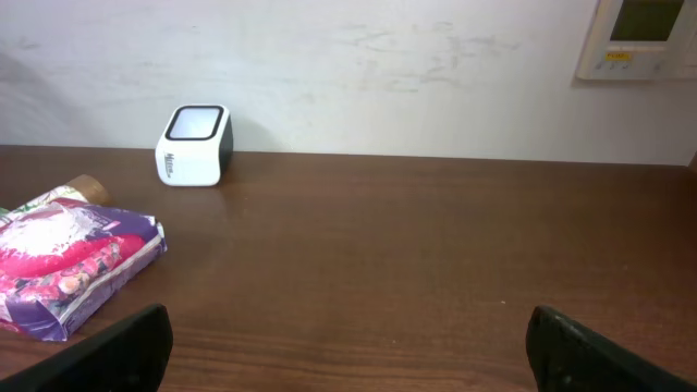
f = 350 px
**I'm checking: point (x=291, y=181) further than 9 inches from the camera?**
Yes

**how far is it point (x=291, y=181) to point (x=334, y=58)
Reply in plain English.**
~8.0 inches

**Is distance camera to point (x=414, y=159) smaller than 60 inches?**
Yes

